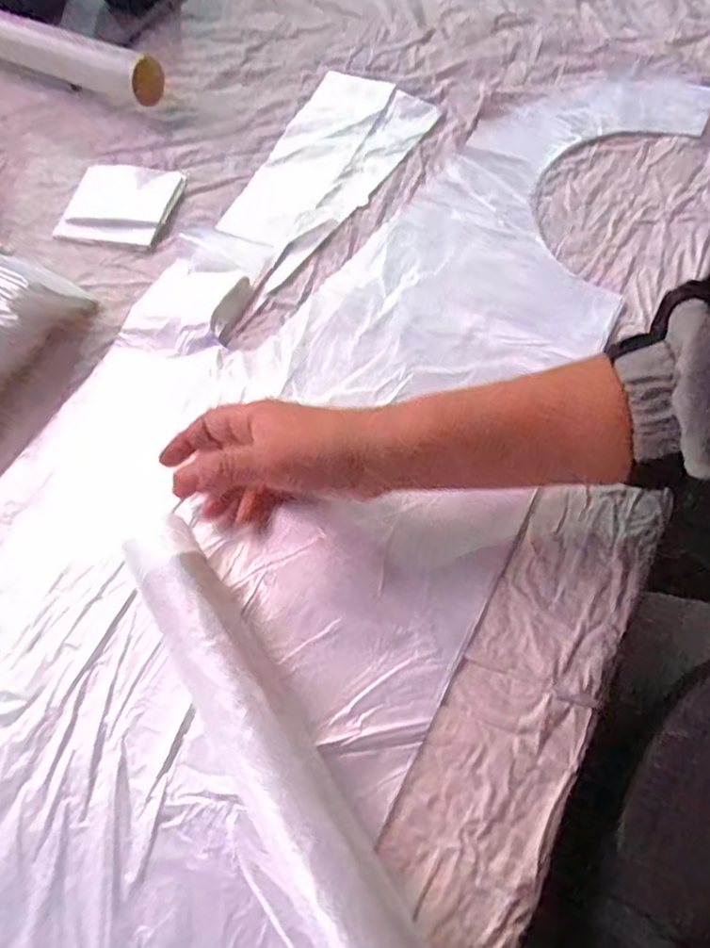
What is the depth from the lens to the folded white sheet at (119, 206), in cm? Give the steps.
Edges: (53, 235), (185, 175)
Actual size parallel to the image plane: about 11.9 cm
Apparent size = sqrt((185 - 53)^2 + (235 - 175)^2) = 145 px
Focal length: about 650 px
Distance from the camera = focal length * actual size / apparent size = 650 * 11.9 / 145 = 53.3 cm
